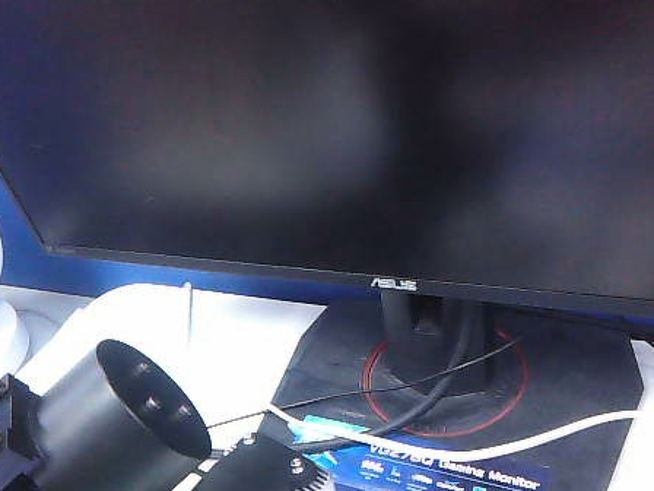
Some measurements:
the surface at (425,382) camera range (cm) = 48.2
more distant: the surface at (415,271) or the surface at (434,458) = surface at (434,458)
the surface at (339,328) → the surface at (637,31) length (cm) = 37.0
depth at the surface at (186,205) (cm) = 43.2
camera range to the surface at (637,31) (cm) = 26.1
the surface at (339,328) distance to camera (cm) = 58.0
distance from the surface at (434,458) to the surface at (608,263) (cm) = 18.8
